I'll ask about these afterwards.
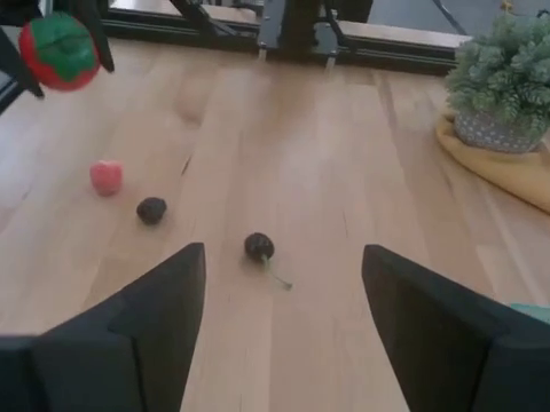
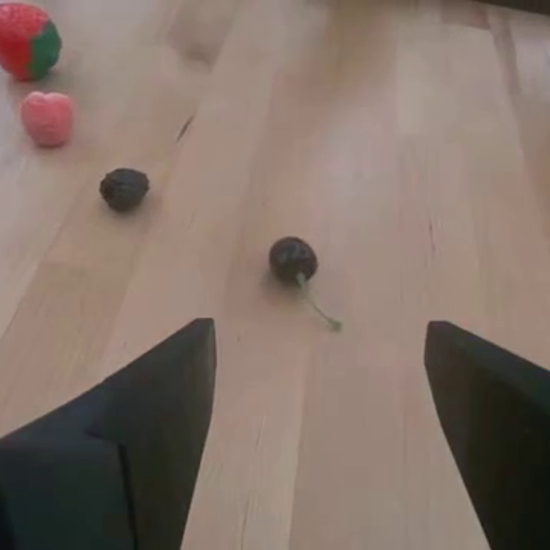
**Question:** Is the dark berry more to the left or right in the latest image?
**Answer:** left

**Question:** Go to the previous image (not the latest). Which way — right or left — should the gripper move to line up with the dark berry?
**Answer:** left

